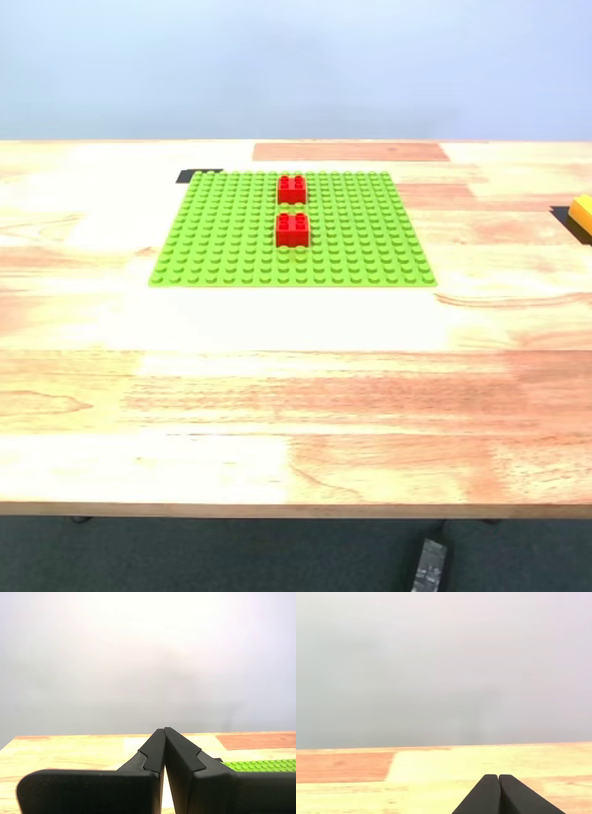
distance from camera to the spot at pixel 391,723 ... 1.07 m
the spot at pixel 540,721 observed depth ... 1.04 m
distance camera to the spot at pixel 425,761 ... 0.48 m
